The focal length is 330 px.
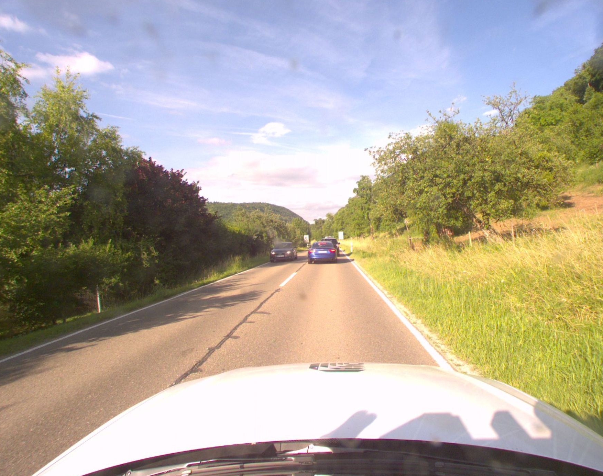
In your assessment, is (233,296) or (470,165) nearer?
(233,296)

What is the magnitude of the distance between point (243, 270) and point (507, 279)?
1396cm

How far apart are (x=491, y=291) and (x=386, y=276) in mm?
5288

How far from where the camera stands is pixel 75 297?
12.1m

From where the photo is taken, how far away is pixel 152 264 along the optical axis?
55.5 feet

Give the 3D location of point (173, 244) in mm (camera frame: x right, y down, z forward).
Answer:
(-6953, 371, 19091)

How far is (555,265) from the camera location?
18.3 feet

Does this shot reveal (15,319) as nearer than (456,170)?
Yes

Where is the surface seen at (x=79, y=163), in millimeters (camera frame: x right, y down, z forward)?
(-8560, -2868, 13846)

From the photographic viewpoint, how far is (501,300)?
5.00 metres

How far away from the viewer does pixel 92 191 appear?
52.4ft

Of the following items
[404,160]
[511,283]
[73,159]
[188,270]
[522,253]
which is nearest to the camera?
[511,283]

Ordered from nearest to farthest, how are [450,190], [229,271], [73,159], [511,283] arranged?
[511,283]
[450,190]
[73,159]
[229,271]

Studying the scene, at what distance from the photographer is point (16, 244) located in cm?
892

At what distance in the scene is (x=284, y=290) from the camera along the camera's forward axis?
9.88 meters

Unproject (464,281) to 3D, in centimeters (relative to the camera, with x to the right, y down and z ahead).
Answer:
(402, 105, 786)

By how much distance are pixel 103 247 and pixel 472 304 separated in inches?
569

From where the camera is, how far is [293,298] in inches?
341

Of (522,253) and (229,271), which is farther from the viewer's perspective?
(229,271)

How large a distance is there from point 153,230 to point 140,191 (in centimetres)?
214

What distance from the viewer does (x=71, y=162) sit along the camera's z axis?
1465 cm

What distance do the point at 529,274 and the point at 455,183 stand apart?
6.93 metres

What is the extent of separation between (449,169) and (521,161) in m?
2.77
